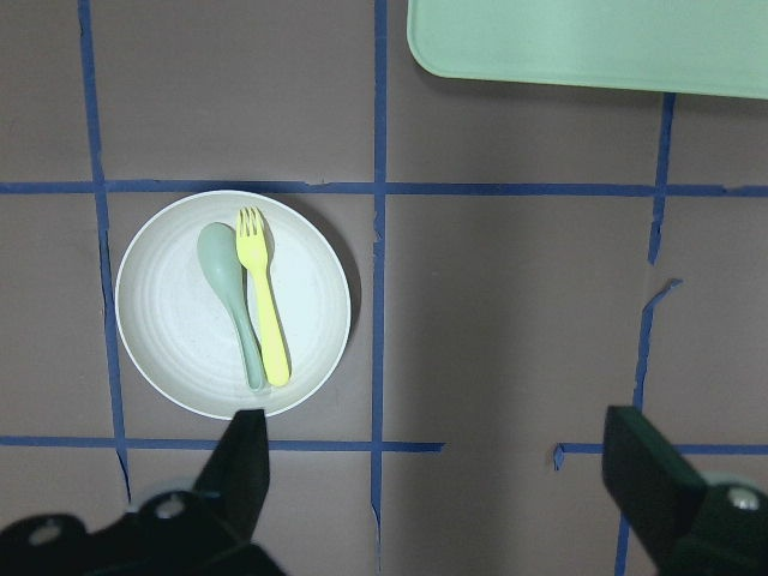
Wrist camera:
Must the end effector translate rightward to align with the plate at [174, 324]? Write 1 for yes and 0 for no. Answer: 0
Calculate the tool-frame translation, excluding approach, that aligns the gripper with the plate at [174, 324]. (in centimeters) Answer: 21.3 centimeters left, then 6.5 centimeters down.
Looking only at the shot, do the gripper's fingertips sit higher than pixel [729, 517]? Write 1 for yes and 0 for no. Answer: 1.
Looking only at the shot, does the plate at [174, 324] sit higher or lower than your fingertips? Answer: Higher.
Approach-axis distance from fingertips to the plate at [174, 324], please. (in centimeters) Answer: 32.6 centimeters.
